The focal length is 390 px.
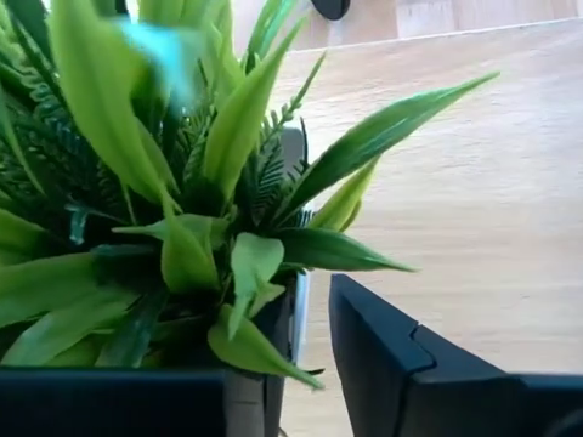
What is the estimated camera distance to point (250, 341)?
2.59 inches

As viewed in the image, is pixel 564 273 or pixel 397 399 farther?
pixel 564 273

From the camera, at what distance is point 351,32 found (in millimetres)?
341

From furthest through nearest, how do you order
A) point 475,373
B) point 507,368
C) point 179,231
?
1. point 507,368
2. point 179,231
3. point 475,373

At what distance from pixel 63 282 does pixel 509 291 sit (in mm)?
163

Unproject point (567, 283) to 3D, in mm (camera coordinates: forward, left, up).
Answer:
(164, -112, -26)

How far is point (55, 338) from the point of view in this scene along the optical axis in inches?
2.96

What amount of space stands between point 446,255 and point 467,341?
0.118 feet

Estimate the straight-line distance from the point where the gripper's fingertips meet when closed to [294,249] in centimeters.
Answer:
1.8

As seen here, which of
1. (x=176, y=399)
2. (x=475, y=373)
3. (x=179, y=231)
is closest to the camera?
(x=176, y=399)

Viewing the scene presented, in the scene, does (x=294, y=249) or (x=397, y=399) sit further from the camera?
(x=294, y=249)

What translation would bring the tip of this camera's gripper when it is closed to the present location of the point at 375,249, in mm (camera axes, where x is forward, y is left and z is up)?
(62, -32, 7)

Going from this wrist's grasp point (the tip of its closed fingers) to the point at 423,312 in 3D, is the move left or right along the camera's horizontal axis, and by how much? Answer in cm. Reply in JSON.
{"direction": "right", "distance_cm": 5.1}

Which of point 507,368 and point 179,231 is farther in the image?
point 507,368

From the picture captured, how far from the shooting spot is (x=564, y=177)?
0.559 feet

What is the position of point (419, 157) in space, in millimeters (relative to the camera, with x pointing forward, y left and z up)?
(176, -56, 27)

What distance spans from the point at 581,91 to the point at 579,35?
2.5 centimetres

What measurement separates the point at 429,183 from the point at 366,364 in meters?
0.117

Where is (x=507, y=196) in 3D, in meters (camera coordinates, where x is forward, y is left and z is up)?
(0.171, -0.091, 0.010)

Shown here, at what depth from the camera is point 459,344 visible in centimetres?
16.4

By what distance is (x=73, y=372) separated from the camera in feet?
0.111

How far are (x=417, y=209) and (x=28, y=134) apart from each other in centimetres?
14.5

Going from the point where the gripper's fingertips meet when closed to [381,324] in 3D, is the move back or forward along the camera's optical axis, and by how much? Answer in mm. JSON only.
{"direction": "back", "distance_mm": 35}

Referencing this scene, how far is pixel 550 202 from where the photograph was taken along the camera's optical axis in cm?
16.9

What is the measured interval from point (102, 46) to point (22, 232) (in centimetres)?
4.2

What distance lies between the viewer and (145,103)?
0.084 meters

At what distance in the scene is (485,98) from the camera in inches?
6.98
